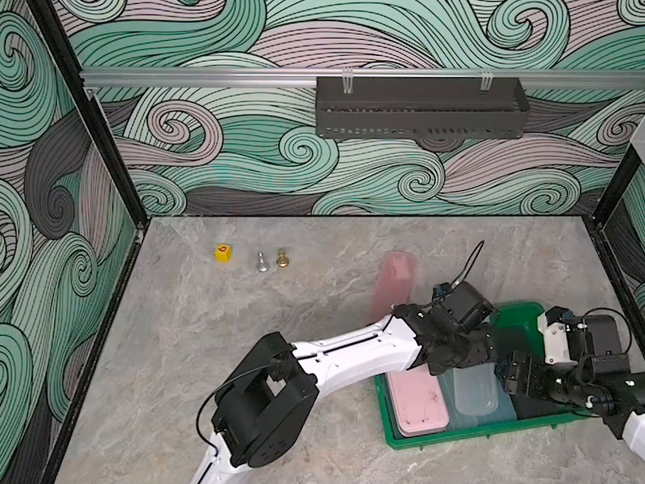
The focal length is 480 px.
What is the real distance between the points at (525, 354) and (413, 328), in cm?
22.8
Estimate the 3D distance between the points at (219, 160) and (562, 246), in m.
0.855
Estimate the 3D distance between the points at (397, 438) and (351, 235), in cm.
52.1
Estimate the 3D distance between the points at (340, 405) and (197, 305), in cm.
39.1
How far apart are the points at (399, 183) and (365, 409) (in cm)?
56.4
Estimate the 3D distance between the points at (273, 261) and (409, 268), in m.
0.319
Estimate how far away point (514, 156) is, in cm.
114.4
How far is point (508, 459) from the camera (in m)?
0.853
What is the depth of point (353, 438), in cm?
87.9
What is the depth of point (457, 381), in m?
0.870
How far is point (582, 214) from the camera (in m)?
1.267
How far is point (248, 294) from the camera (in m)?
1.092
